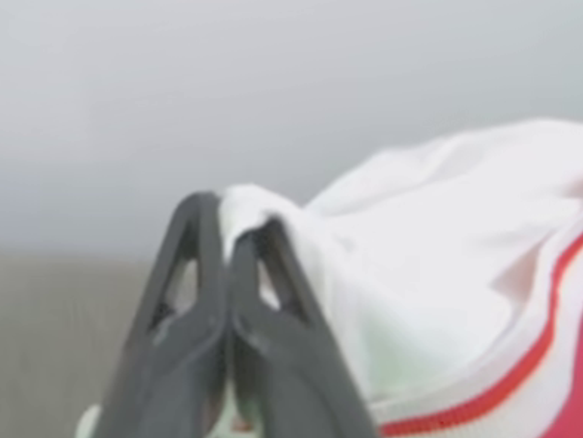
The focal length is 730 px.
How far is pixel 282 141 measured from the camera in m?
0.481

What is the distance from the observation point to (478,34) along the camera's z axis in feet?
1.542

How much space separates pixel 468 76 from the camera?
49.5cm

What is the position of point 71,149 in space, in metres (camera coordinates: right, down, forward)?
(-0.130, -0.041, 0.426)

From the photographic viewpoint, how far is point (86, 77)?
1.294 feet

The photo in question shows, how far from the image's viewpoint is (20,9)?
0.354m

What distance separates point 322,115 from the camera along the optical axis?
18.69 inches

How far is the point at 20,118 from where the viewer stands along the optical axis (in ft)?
1.308

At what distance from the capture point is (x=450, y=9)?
1.465 feet

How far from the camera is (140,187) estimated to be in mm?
464
